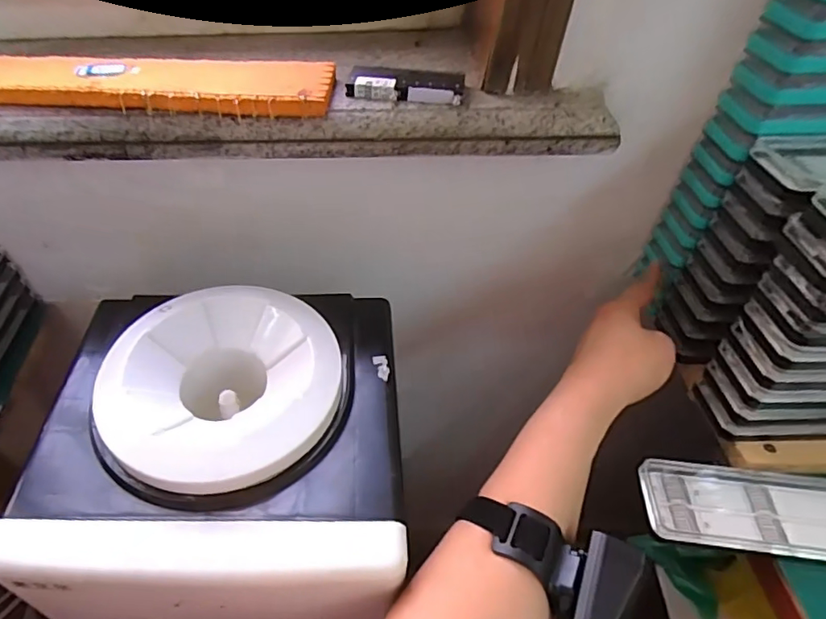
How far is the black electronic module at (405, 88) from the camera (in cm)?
42.0
